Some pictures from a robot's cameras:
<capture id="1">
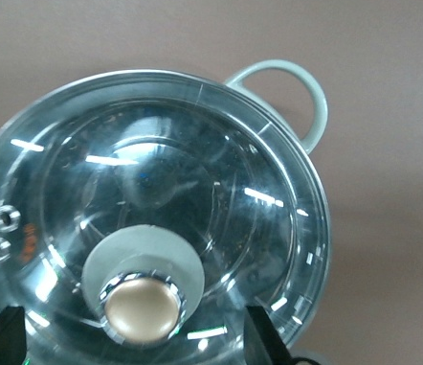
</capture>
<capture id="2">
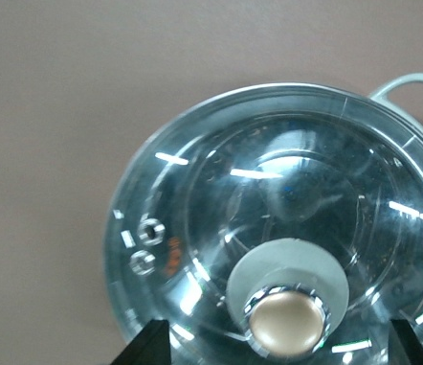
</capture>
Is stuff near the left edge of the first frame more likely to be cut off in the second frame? no
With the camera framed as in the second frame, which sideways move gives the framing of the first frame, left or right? right
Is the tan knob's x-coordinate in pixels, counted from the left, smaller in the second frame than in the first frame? no
